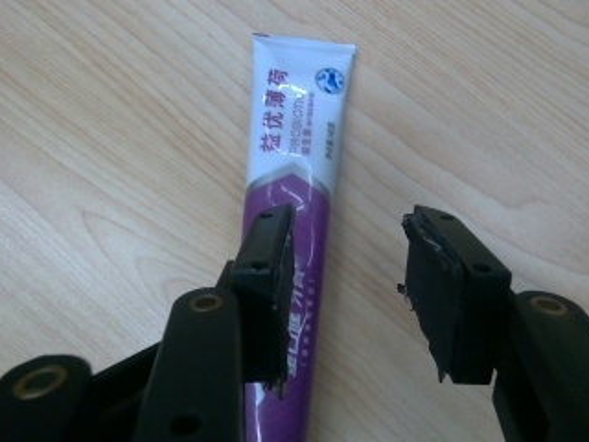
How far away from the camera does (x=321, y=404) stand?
161 millimetres

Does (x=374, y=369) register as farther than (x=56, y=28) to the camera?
No

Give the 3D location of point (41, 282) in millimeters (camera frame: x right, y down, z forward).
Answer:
(-103, 25, 168)

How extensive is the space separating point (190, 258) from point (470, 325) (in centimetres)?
12.3

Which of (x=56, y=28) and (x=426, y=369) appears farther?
(x=56, y=28)

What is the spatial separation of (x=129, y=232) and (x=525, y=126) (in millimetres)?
181

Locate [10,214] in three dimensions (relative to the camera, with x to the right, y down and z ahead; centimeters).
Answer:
(-11.9, -0.3, 17.2)

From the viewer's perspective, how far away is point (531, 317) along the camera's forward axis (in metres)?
0.065

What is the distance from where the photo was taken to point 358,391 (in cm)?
16.2

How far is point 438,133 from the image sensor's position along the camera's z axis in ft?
0.580

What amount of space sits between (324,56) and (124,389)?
152mm

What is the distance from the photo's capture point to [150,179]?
17.4 centimetres

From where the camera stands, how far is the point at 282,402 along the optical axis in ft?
0.449

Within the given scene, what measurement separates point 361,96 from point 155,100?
9.2 centimetres

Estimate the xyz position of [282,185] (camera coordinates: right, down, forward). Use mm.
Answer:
(-4, -14, 154)

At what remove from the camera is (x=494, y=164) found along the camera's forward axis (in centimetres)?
17.5

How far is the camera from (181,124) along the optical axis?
177mm

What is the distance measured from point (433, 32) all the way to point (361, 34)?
0.034m

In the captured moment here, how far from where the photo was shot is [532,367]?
0.058 metres

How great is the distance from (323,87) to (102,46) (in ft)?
0.335

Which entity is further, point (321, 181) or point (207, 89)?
point (207, 89)
